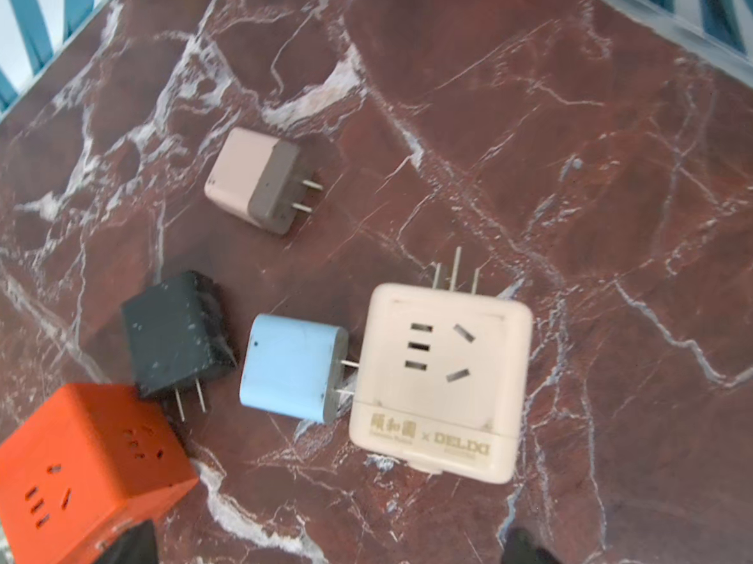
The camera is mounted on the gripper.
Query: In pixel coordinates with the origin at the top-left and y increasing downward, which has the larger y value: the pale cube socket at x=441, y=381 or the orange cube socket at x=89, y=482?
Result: The orange cube socket.
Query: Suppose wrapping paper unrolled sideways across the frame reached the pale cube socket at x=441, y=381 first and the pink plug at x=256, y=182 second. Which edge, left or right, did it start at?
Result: Right.
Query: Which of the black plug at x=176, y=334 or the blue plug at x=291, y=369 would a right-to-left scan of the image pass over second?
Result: The black plug.
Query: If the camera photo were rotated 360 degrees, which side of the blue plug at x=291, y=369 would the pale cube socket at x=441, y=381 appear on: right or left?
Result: Right.
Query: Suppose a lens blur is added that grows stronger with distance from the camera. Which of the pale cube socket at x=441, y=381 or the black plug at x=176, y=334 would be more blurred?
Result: The black plug.
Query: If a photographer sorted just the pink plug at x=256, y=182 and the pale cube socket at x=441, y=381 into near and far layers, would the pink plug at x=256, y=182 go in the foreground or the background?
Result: The background.
